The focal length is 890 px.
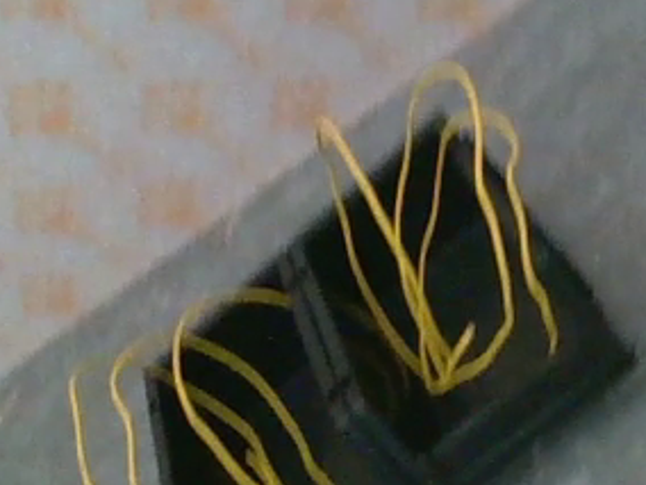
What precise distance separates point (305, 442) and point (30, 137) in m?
0.33

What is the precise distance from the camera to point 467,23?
0.66m

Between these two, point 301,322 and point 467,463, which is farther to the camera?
point 301,322

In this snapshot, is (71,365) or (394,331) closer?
(394,331)

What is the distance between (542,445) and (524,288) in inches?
3.61

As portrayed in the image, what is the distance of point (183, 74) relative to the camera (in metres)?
0.68

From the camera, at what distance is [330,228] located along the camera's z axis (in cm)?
52.3

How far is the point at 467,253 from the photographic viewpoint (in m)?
0.54

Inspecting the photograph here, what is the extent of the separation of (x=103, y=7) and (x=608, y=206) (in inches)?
14.50

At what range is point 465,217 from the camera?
21.34 inches

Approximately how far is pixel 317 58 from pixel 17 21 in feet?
0.67

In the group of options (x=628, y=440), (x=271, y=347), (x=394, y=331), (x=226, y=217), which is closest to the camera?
(x=628, y=440)

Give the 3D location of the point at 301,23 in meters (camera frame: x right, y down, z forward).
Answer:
(-0.014, -0.157, 0.655)

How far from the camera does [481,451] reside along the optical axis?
0.42m

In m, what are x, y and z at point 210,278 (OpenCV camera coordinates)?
(-0.086, 0.029, 0.719)

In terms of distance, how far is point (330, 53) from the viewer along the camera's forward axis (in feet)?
2.20

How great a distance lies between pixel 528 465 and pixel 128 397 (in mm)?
369

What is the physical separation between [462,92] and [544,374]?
0.28m

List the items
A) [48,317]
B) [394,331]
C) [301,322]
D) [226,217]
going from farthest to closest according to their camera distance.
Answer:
[48,317]
[226,217]
[394,331]
[301,322]

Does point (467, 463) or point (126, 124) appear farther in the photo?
point (126, 124)

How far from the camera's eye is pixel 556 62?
23.01 inches

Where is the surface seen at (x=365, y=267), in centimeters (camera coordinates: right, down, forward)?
(2.6, 1.5, 53.3)

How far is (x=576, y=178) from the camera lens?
0.52 meters
